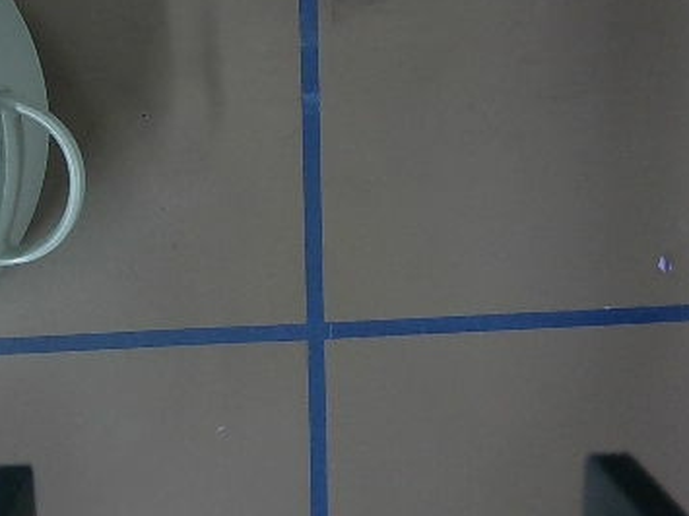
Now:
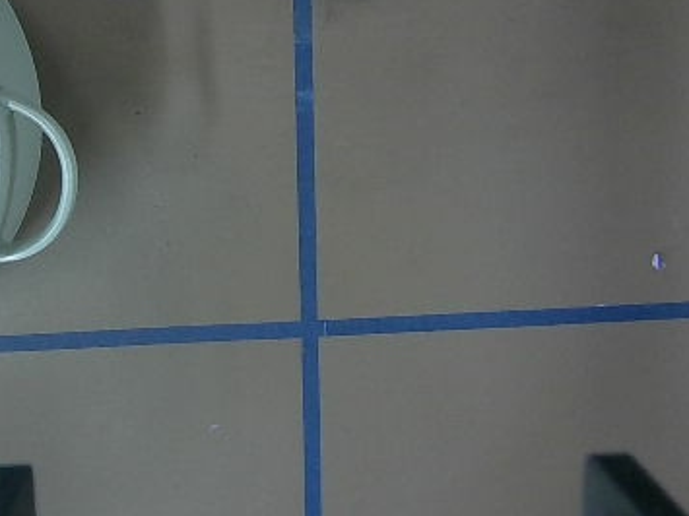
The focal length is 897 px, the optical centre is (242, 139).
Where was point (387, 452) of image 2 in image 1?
[393, 455]
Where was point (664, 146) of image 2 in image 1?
[670, 149]
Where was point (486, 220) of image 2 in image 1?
[492, 222]
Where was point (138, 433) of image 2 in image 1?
[145, 435]
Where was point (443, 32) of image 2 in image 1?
[449, 34]
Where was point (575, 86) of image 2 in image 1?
[581, 88]
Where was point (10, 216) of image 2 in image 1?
[18, 218]
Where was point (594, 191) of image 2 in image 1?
[600, 193]
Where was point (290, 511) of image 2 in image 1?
[296, 513]
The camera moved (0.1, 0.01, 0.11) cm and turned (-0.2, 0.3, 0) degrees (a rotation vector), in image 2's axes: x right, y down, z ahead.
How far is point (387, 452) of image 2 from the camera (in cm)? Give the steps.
In image 1: (393, 455)
Lens distortion: small
Corrected for the turn = (393, 455) rotated by (0.2, -0.3, 0) degrees = (388, 451)
Parallax in x = 388 - 387 = 1 px, too small to triangulate
Depth ~ 52.8 cm
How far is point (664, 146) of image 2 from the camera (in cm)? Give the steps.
In image 1: (670, 149)
Lens distortion: small
Corrected for the turn = (670, 149) rotated by (0.2, -0.3, 0) degrees = (664, 146)
Parallax in x = 664 - 664 = 0 px, too small to triangulate
Depth ~ 50.0 cm
